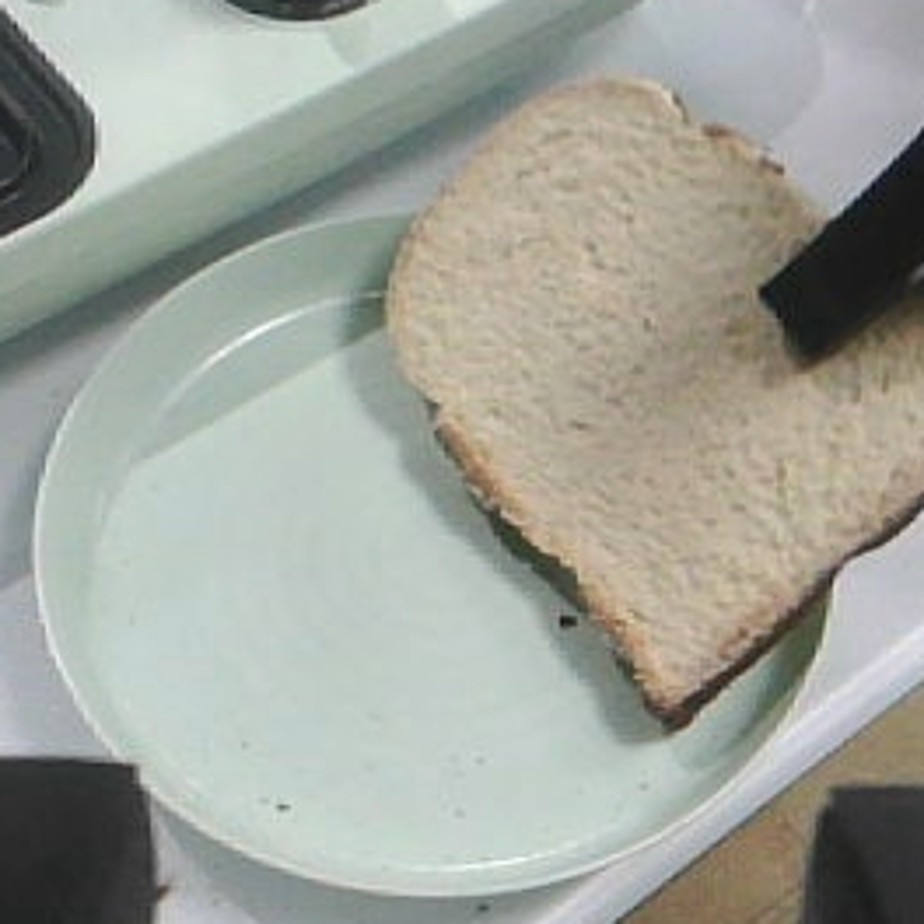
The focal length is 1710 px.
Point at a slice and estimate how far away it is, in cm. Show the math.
Position in the image: (628, 411)
Endpoints: (493, 510), (822, 222)
Apparent span = √((822 − 493)² + (510 − 222)²) = 437 px
Real span ≈ 10.7 cm
Distance from the camera = focal length × real span ÷ apparent span = 1710 × 10.7 ÷ 437 = 41.9 cm
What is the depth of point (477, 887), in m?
0.360
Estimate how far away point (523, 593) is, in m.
0.404
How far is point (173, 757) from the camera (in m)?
0.379
